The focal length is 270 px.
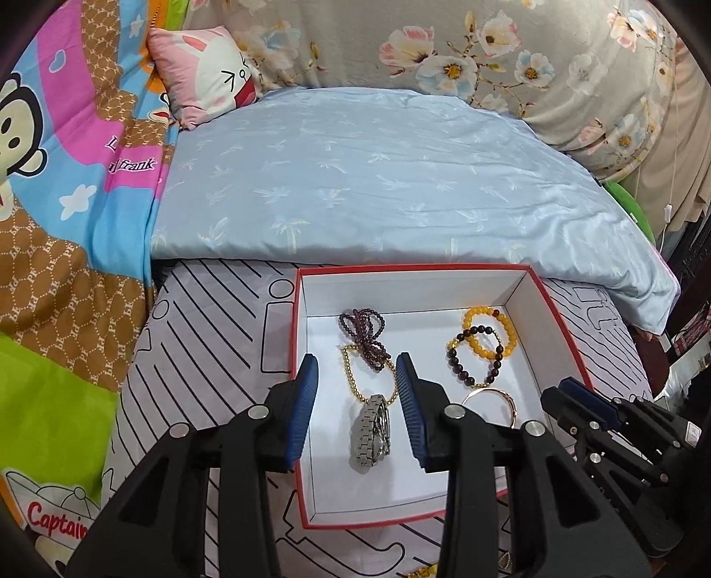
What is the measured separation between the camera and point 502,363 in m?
0.237

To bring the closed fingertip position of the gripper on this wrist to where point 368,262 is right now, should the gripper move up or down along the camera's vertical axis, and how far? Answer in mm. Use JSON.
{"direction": "up", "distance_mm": 63}

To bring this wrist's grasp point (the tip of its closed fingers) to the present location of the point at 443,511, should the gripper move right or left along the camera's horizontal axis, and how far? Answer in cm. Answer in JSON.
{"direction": "right", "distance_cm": 4.8}

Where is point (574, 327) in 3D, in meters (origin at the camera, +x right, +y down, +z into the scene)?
(0.282, 0.049, 0.267)

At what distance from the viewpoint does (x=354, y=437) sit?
0.189 metres

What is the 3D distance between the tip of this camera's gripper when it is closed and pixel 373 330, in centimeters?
12.4

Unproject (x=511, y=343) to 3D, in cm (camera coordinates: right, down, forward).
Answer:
(16.2, 5.7, 24.7)

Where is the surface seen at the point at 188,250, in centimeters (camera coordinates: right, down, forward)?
(-19.1, -4.4, 26.9)

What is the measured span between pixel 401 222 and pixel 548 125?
0.999 m

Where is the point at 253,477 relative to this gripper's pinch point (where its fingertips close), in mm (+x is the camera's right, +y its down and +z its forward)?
(-24, 11, -79)

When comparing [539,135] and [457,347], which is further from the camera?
[539,135]

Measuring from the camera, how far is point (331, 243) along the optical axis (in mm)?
278

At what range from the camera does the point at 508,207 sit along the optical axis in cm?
36.9

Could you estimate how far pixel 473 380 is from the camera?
0.220 m

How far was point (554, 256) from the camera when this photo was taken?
1.014ft

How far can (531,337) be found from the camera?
0.236 meters

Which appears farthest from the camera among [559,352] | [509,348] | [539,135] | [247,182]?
[539,135]

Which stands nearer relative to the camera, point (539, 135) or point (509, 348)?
point (509, 348)

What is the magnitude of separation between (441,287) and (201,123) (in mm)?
727

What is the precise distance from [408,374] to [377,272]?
13.1 cm

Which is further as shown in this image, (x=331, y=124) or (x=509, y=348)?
(x=331, y=124)

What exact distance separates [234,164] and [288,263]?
0.227 m

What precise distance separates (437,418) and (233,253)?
0.267m

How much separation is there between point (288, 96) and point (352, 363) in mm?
825

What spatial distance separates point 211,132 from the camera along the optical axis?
49.2 cm

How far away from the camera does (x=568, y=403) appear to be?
4.65 inches

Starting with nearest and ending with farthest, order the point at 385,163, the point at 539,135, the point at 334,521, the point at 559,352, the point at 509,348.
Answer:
the point at 334,521 → the point at 559,352 → the point at 509,348 → the point at 385,163 → the point at 539,135
